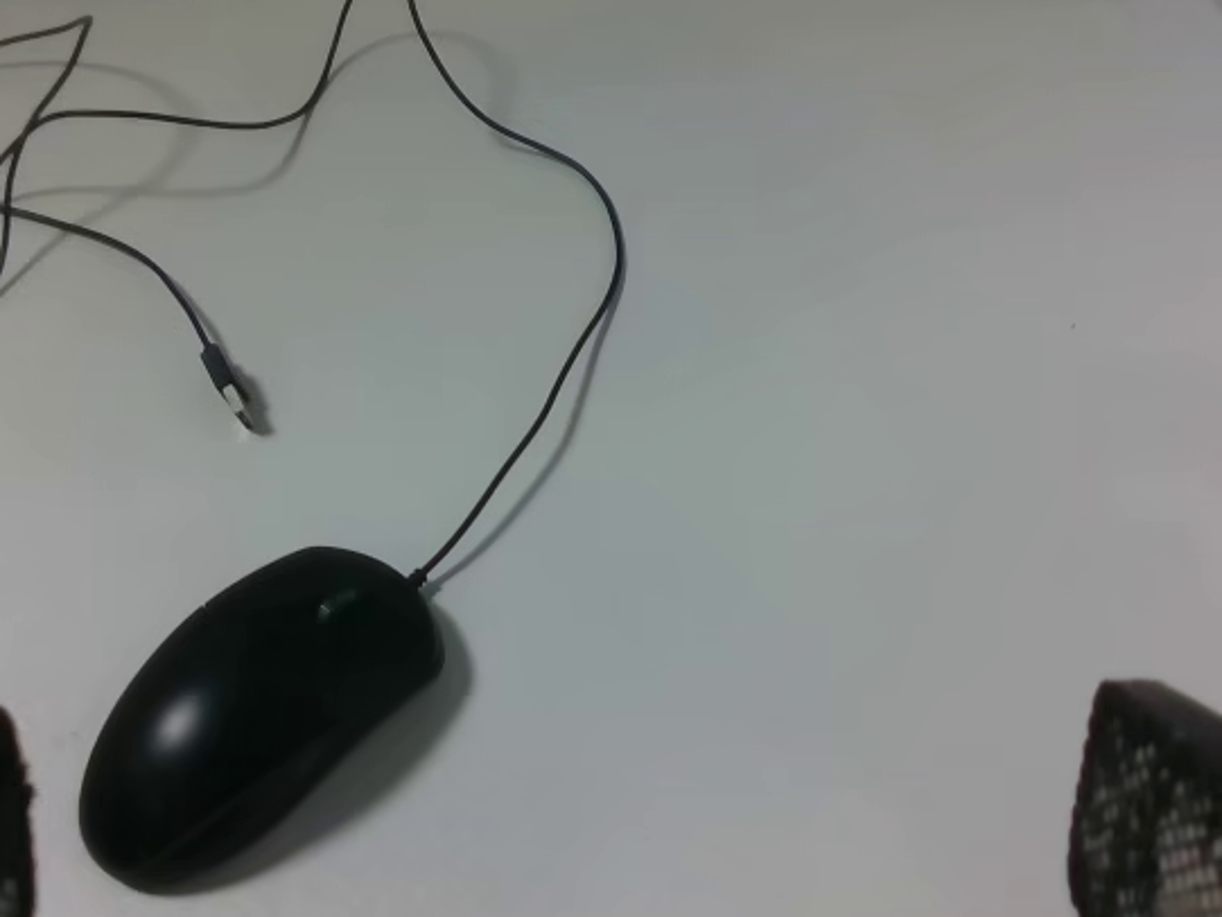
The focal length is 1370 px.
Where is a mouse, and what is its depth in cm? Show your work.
Position in the image: (265, 714)
Edge pixels: (91, 853), (395, 570)
Size in pixels = √((395 − 91)² + (853 − 570)²) = 415 px
Physical size ≈ 11.2 cm
Distance = focal length × physical size / size in pixels = 1370 × 11.2 / 415 = 37.0 cm
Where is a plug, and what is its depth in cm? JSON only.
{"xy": [236, 394], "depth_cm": 47.3}
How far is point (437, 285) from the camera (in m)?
0.518
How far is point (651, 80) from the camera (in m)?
0.589
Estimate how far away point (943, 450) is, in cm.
46.0
